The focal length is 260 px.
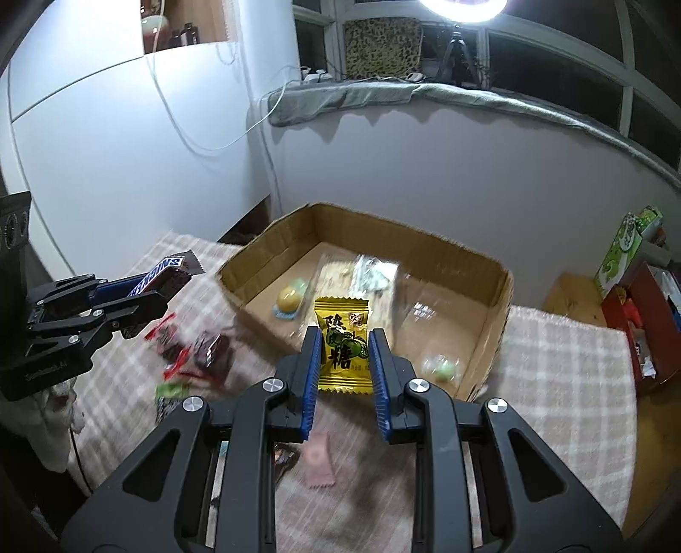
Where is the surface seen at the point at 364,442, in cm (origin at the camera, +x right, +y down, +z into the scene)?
(1.8, 14.0, 17.8)

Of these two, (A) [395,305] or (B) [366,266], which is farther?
(B) [366,266]

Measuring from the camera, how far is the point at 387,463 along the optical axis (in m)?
0.162

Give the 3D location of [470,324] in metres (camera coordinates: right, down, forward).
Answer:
(0.132, 0.057, 0.243)

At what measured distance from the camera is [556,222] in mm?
519

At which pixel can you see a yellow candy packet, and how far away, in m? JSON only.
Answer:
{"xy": [343, 345], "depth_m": 0.123}

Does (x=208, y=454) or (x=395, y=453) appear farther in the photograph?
(x=395, y=453)

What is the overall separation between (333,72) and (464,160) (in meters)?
0.929

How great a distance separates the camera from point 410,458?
0.534 feet

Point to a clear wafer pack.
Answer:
[362,277]

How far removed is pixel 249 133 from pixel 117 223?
17.88 inches

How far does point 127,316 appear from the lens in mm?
116

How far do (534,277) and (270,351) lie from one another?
780 millimetres

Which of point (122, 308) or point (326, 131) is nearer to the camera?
point (122, 308)

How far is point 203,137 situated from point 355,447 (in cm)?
66.9

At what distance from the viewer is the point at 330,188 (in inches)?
28.98

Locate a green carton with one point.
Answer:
(626,251)

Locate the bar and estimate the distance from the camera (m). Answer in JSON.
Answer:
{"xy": [164, 275], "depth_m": 0.143}

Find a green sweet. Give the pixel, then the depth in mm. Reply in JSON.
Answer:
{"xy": [173, 389], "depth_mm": 213}

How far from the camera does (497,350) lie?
6.17 inches

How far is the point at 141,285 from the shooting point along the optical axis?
143 millimetres

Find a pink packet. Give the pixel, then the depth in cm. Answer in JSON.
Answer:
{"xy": [317, 462], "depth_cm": 16.4}

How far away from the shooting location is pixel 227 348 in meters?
0.244
